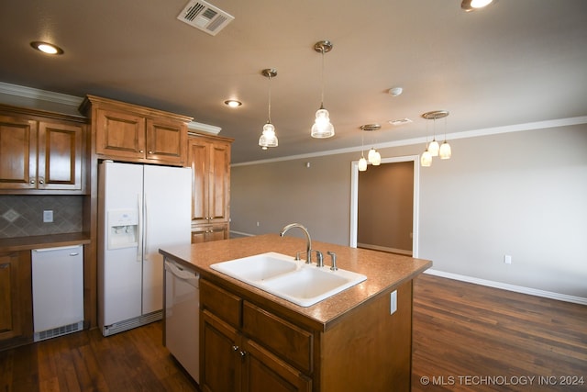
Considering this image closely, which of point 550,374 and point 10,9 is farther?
point 550,374

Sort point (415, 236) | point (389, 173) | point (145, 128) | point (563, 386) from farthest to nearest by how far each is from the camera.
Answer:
point (389, 173) → point (415, 236) → point (145, 128) → point (563, 386)

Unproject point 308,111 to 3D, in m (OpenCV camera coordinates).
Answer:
(0.19, -1.03, 3.22)

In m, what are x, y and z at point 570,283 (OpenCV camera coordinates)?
(3.58, 1.13, 3.39)

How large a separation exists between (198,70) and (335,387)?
2.35 meters

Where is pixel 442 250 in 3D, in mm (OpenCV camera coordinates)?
(2501, 908, 4402)

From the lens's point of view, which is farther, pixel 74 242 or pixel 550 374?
pixel 74 242

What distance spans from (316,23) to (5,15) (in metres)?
1.79

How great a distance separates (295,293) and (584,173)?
4.14 metres

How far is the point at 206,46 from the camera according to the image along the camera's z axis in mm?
1826

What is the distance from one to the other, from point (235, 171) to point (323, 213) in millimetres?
3701

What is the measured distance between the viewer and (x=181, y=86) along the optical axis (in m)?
2.52

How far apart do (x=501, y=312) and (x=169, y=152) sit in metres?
4.25

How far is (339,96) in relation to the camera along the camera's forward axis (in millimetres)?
2727

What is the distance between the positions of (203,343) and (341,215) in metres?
4.42

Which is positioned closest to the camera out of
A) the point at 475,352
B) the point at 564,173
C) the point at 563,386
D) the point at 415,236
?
the point at 563,386

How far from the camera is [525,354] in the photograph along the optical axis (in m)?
2.28

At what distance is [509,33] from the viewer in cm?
164

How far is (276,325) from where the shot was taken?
118 cm

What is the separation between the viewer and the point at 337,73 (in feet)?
7.27

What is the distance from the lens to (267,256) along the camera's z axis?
1.96m

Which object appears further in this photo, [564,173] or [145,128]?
[564,173]

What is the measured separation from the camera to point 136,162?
2695mm
